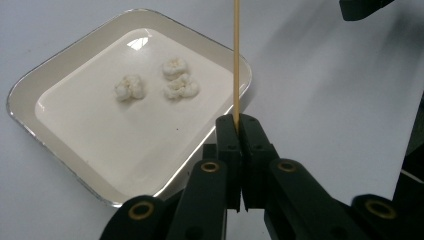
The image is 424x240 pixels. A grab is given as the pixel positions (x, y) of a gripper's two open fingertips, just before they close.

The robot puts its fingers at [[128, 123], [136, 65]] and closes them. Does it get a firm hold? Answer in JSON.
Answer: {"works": true}

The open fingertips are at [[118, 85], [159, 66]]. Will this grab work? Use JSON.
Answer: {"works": false, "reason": "slips"}

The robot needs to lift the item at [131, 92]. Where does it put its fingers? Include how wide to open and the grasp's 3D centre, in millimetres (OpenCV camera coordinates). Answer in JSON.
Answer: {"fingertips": [[104, 103], [155, 81]], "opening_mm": 45, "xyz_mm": [-69, -24, 184]}

